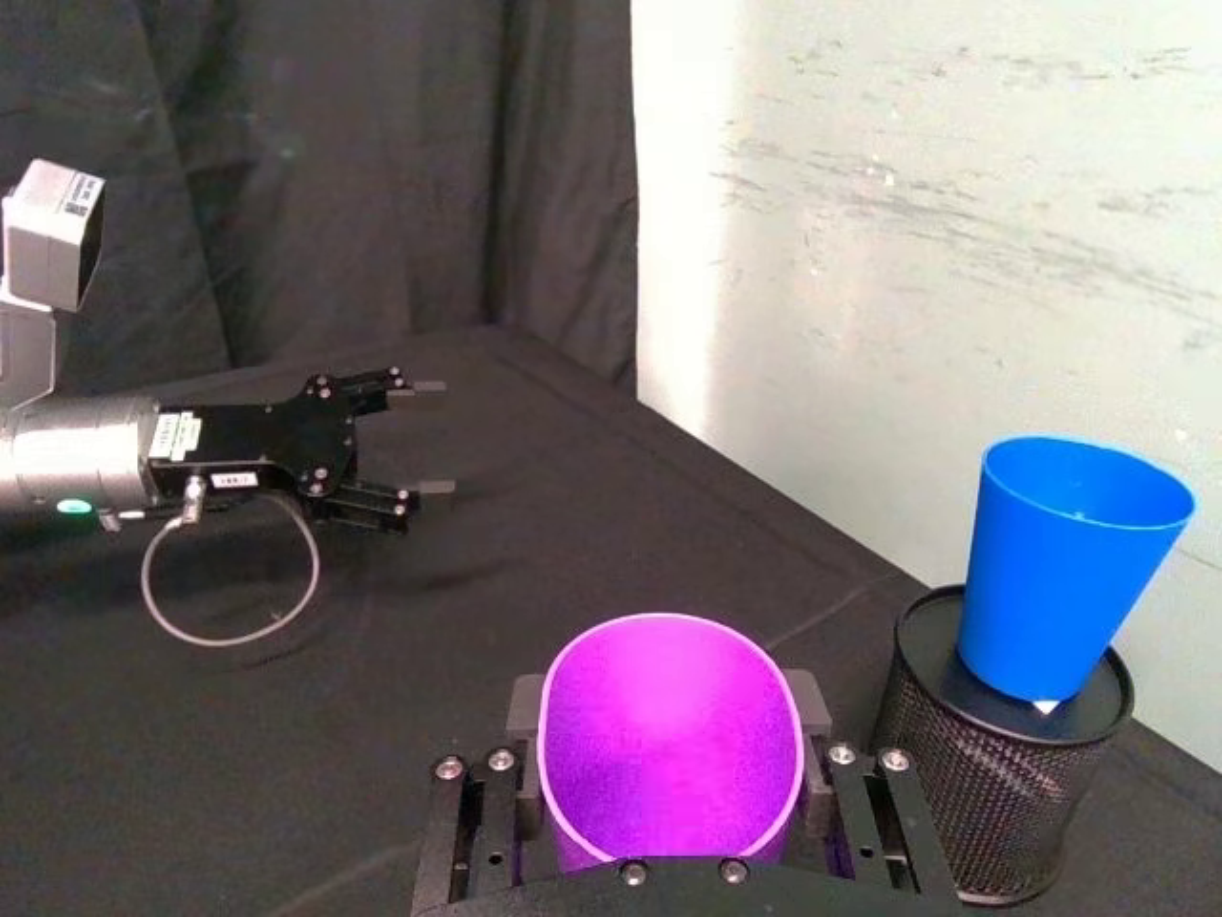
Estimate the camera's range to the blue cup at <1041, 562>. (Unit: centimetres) Maybe 23.9 cm.
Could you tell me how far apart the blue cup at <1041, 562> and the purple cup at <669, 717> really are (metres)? It comes to 0.145 m.
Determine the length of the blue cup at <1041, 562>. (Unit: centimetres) Best guess, 9.3 cm.
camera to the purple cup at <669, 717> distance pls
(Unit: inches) Maybe 6.7 in.
